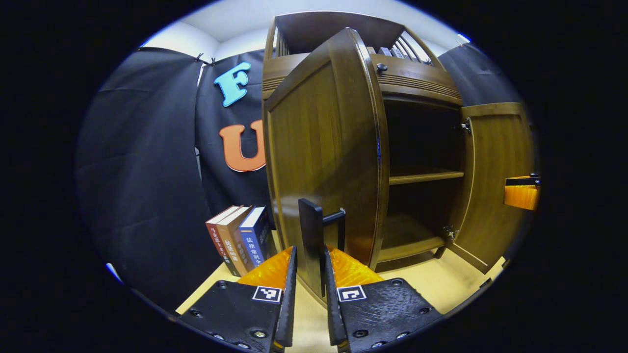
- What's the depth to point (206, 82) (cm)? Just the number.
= 64.2
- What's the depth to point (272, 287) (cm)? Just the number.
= 7.2
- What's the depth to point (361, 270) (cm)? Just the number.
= 8.9
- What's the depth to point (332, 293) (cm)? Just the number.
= 6.4
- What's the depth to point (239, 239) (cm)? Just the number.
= 37.0
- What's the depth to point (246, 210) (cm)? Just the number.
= 45.2
